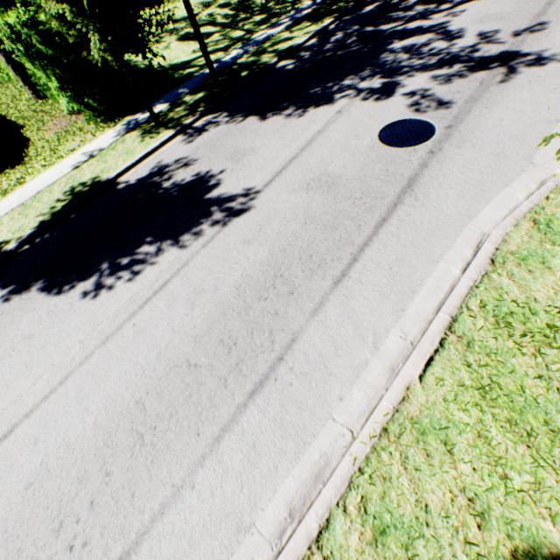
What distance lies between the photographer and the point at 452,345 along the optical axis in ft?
10.9

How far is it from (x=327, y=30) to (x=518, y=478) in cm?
1441

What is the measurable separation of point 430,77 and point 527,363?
7342mm

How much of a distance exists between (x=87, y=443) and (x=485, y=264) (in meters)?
5.94

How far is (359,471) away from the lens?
2.87 m

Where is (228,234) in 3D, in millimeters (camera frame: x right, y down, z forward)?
(-1015, -894, 5555)

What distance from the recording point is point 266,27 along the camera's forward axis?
12875 millimetres

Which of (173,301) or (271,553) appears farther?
(173,301)

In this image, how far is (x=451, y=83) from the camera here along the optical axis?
6.69 m

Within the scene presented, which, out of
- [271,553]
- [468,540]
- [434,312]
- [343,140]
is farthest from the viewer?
[343,140]

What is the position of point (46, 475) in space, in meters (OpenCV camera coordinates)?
(-3.10, 2.60, 3.72)

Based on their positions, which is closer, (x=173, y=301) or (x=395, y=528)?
(x=395, y=528)

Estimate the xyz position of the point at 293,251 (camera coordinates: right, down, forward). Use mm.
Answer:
(237, -498, 4902)

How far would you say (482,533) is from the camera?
7.95 ft

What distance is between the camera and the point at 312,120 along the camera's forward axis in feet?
23.9

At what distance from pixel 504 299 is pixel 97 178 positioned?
9912 mm

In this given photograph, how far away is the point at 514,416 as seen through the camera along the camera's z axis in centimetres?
278

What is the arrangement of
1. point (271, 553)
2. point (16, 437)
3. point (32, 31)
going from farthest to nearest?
point (32, 31)
point (16, 437)
point (271, 553)

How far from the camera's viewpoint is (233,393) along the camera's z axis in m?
3.75

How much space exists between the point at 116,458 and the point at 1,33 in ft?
57.2

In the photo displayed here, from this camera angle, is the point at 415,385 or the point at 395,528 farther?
the point at 415,385

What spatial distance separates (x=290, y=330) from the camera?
13.3ft

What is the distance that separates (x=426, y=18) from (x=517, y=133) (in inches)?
283
